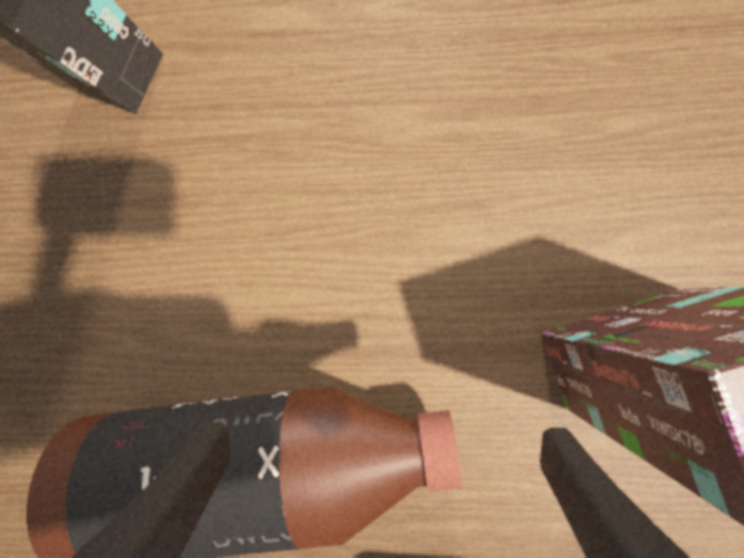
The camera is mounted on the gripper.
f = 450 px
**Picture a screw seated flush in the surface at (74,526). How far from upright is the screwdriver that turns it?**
About 6 degrees.

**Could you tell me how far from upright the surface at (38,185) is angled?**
About 90 degrees.

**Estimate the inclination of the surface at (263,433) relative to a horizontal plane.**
About 42 degrees.

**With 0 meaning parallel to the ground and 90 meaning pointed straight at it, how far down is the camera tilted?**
About 85 degrees.

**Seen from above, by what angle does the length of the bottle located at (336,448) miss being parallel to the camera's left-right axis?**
About 7 degrees.

